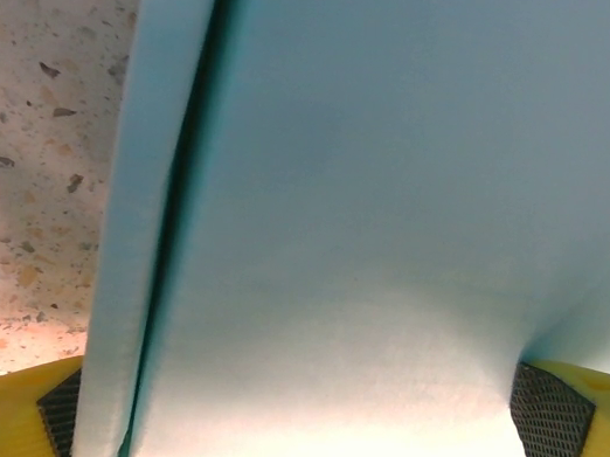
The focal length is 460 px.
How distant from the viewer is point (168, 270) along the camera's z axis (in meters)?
0.07

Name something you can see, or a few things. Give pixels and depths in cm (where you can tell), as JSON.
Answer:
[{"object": "folded edge strip", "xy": [138, 227]}, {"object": "box", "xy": [401, 167], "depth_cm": 7.6}]

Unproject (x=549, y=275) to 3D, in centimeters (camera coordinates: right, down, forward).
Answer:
(5.0, 1.0, 9.2)

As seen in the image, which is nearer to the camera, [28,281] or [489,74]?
[489,74]

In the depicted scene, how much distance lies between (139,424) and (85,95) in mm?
60

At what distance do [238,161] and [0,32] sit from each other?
0.154 ft

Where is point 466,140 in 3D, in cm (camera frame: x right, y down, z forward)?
(2.7, -1.5, 7.7)

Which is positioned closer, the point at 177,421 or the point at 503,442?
the point at 177,421

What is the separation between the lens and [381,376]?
3.71 inches

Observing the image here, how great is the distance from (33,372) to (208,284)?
0.04m

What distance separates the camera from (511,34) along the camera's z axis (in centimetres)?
7.1

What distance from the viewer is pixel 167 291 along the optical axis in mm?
73

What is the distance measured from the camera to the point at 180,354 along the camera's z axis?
78 mm

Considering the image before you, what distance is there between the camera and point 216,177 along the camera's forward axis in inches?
2.69

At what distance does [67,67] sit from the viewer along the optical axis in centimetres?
7.9

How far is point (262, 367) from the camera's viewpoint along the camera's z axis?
8.5 cm

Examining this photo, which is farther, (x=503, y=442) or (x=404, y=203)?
(x=503, y=442)
